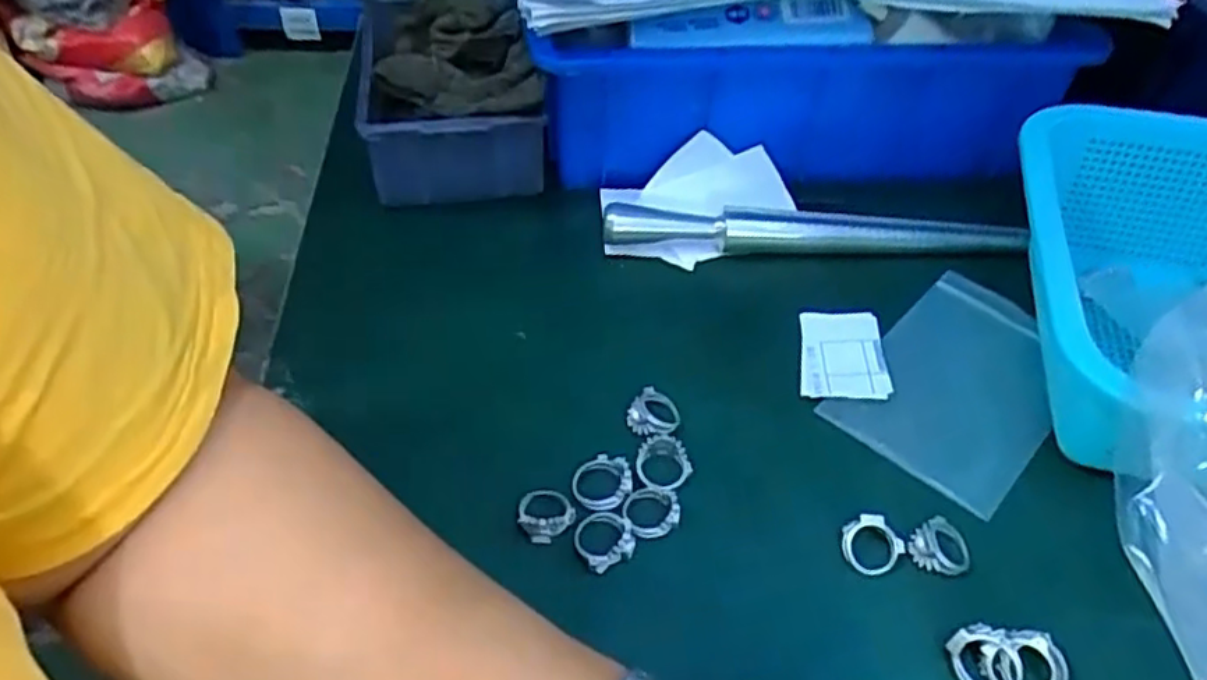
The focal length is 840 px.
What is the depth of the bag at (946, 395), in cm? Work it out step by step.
Edge pixels: (883, 335), (1042, 442)
Real size: about 8.6 cm
Size in pixels = sqrt((1042 - 883)^2 + (442 - 335)^2) = 192 px
Depth = focal length * real size / size in pixels = 840 * 8.6 / 192 = 37.6 cm
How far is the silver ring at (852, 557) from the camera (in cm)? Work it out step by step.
Edge pixels: (840, 545), (904, 545)
Real size: about 2.4 cm
Size in pixels = 904 - 840 = 64 px
Depth = focal length * real size / size in pixels = 840 * 2.4 / 64 = 31.5 cm
